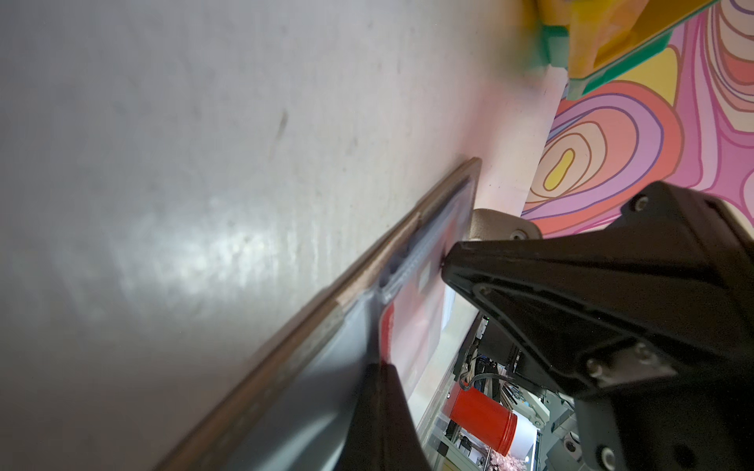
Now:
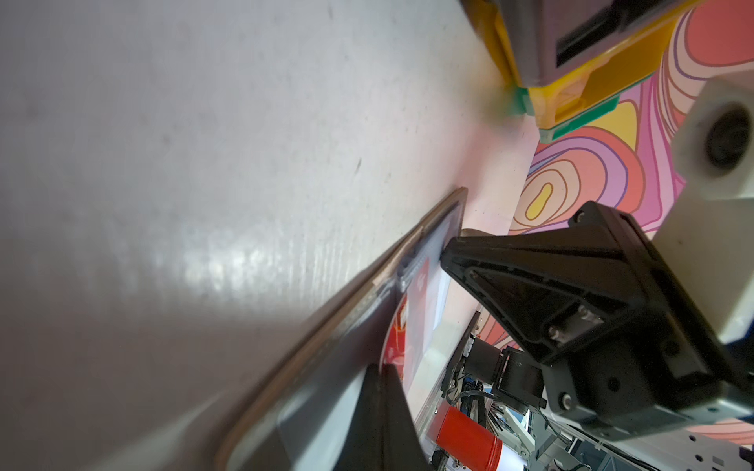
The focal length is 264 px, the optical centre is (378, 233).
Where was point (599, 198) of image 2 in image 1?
[628, 162]
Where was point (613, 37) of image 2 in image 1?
out of view
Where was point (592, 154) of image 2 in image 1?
[622, 113]
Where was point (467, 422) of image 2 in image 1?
[481, 399]
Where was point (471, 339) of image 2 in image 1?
[485, 320]
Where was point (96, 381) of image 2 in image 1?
out of view
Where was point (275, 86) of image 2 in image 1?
out of view
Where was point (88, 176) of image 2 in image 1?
out of view
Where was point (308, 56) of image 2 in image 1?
out of view
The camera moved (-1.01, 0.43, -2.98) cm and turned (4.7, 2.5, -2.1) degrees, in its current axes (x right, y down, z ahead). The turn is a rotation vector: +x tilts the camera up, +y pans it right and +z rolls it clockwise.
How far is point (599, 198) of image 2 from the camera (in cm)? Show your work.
In image 1: (628, 162)
Lens distortion: small
Without the rotation = (628, 162) rotated by (-4.7, -2.5, 2.1) degrees = (605, 195)
Parallax in x = 605 − 599 = 6 px, too small to triangulate
Estimated depth ≈ 61.1 cm
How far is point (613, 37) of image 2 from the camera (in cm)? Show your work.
In image 1: out of view, so can't triangulate
Estimated depth ≈ 8.6 cm
